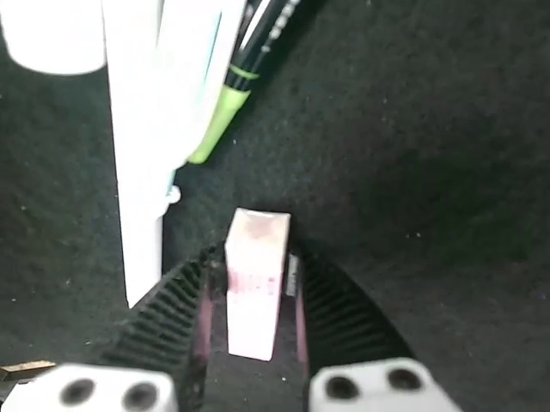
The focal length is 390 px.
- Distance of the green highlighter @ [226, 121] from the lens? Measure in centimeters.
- Its depth is about 10 centimeters.
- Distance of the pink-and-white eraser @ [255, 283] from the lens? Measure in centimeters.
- Its depth is about 12 centimeters.
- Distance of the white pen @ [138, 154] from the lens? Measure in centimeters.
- Its depth is about 11 centimeters.
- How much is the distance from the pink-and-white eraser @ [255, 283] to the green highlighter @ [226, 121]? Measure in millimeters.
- Straight line: 52 millimeters.
